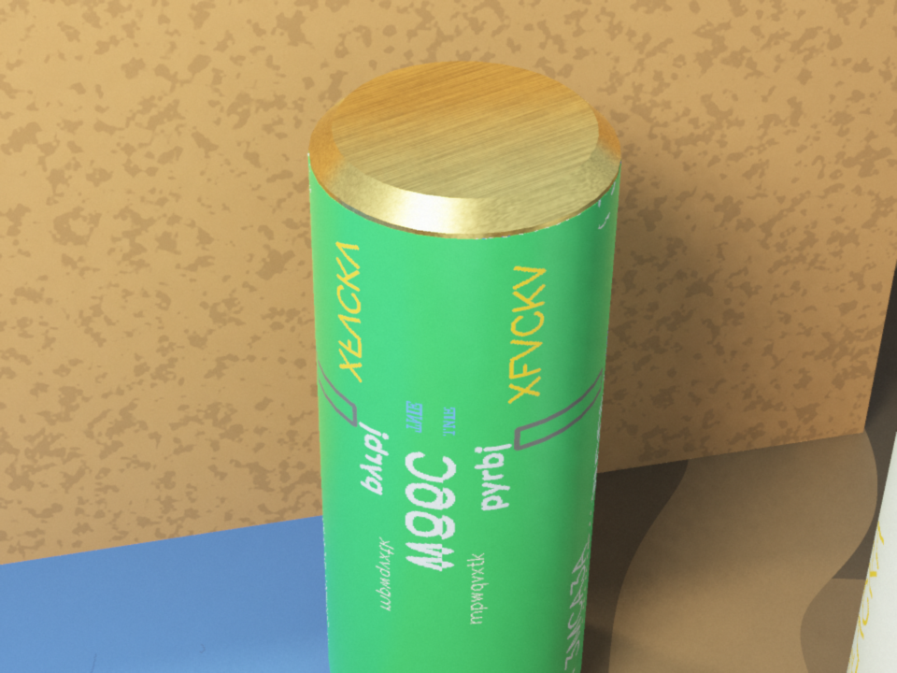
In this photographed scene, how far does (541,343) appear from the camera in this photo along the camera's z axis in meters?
0.309

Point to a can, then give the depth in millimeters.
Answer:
[460, 365], 308 millimeters

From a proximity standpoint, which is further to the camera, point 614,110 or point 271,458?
point 271,458

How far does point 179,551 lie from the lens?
1.376 ft

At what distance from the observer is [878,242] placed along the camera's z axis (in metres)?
0.420

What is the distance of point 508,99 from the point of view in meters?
0.317

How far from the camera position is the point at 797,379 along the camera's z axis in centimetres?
44.0

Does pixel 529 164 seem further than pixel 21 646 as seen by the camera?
No

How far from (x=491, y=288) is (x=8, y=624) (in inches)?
6.35

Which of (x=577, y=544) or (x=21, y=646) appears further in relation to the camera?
(x=21, y=646)

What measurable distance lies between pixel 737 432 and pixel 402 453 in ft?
0.479

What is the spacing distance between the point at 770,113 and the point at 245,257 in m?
0.115

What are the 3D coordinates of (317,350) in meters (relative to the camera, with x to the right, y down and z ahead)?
(-0.024, 0.003, 0.333)

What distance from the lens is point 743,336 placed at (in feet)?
1.402

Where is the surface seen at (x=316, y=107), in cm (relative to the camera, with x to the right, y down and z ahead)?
(-2.6, -4.5, 36.4)

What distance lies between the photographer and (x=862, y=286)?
0.427m

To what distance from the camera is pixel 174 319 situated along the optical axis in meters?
0.386
